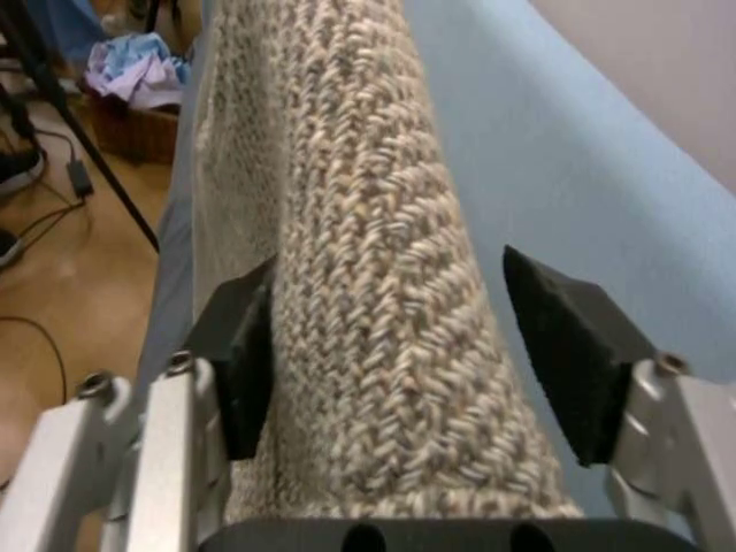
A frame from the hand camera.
<question>Depth check: is pixel [158, 59] in front of pixel [562, 261] from the camera's point of view?
Options: Yes | No</question>
<answer>No</answer>
<question>Report the depth value at pixel [94, 342].
Options: 1.623 m | 1.020 m</question>
<answer>1.020 m</answer>
<question>Out of pixel [99, 122] and pixel [129, 305], which is closer in?
Options: pixel [99, 122] | pixel [129, 305]</question>
<answer>pixel [129, 305]</answer>
<question>Say the depth of pixel [109, 254].
Options: 1.179 m | 2.403 m</question>
<answer>1.179 m</answer>
<question>What depth would a depth sensor at the camera report for pixel [86, 321]?
Options: 1.837 m | 3.211 m | 1.051 m | 5.612 m</question>
<answer>1.051 m</answer>
